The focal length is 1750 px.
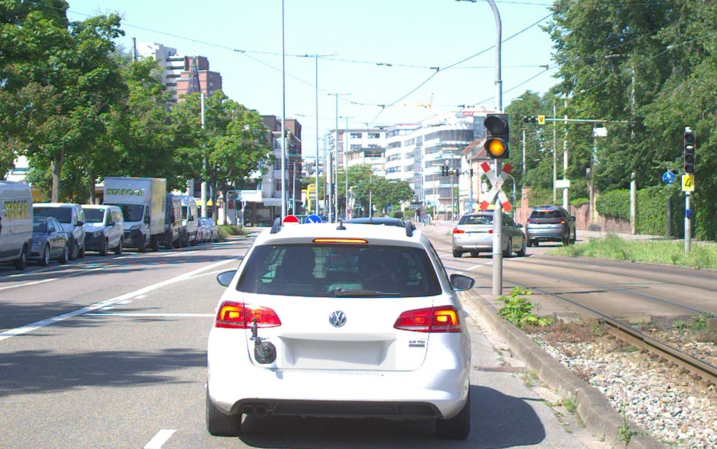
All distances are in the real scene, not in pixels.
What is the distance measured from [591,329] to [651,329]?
1.12 metres

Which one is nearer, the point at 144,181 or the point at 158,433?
the point at 158,433

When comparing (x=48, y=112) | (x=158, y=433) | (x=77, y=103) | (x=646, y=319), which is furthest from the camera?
(x=77, y=103)

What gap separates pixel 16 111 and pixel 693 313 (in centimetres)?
4127

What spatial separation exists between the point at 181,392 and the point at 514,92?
605 inches

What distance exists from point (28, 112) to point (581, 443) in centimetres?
5233

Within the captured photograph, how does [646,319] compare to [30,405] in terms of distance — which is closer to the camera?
[30,405]

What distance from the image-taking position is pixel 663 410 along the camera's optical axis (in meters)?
13.5

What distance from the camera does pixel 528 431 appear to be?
12609mm

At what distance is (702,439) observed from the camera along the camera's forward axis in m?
11.7

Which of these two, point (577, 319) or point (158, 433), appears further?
point (577, 319)

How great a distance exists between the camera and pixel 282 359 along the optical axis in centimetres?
1069

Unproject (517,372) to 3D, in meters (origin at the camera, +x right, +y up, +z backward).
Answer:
(1.57, -1.46, -17.28)

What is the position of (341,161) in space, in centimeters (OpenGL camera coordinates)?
(-65, 240, -6743)

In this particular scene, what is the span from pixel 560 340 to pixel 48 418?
9.05 metres

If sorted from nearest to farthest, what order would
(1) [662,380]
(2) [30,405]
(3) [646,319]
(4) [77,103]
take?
(2) [30,405], (1) [662,380], (3) [646,319], (4) [77,103]

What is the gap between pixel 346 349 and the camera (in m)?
10.8

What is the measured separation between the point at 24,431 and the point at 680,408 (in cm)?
511

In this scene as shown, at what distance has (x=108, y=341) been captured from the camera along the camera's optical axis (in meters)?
19.8

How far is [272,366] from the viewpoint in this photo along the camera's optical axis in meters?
10.6

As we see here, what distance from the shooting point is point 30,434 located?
39.1 ft

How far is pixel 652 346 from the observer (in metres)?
19.6

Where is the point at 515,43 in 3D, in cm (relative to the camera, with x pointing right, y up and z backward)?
(264, 303, -2957)
